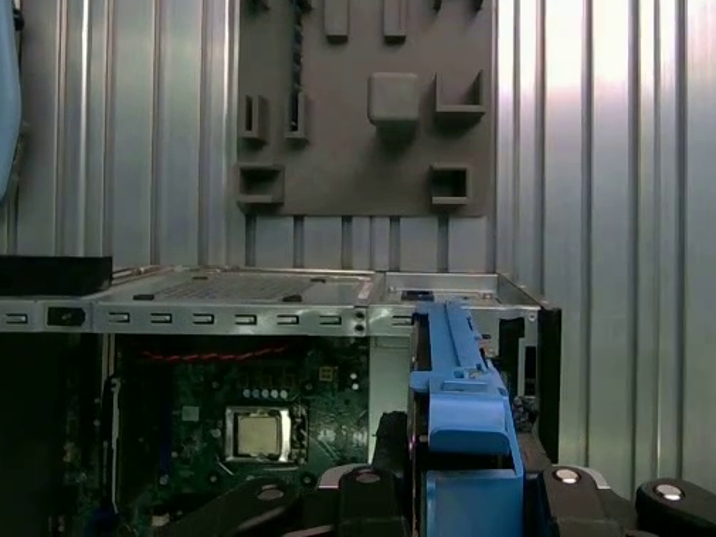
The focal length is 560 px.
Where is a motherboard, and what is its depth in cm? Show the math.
Location: (199, 415)
Edge pixels: (65, 436), (367, 436)
Apparent span = 367 − 65 = 302 px
Real span ≈ 24.0 cm
Depth = focal length × real span / apparent span = 560 × 24.0 / 302 = 44.5 cm
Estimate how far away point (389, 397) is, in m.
0.307
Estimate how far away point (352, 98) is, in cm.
45.7
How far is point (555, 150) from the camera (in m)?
0.467
